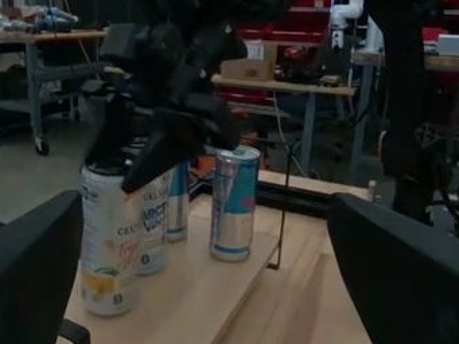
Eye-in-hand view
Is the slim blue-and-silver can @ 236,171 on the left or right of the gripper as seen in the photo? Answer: Right.
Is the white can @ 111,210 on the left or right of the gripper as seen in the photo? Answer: Left.
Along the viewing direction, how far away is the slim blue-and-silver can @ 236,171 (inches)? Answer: It's 19.7 inches away.
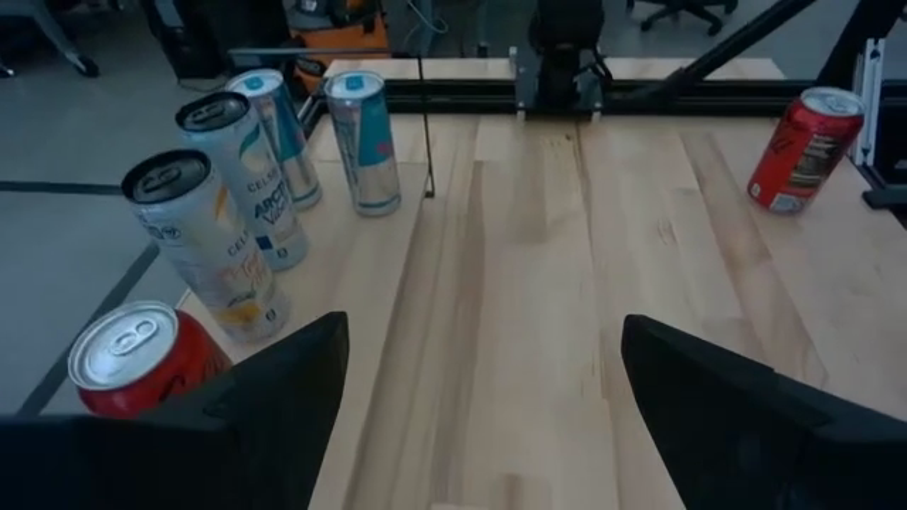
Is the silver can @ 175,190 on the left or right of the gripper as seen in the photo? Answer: Left.
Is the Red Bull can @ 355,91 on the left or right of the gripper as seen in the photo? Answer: Left.
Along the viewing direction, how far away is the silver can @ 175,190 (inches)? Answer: It's 10.9 inches away.
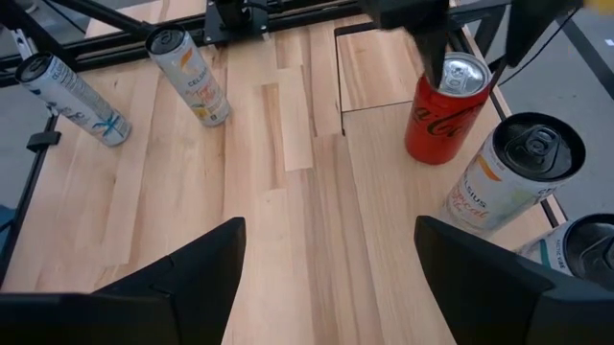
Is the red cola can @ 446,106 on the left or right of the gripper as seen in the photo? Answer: Right.
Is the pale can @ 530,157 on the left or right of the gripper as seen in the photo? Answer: Right.
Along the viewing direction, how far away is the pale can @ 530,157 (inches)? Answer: It's 8.3 inches away.
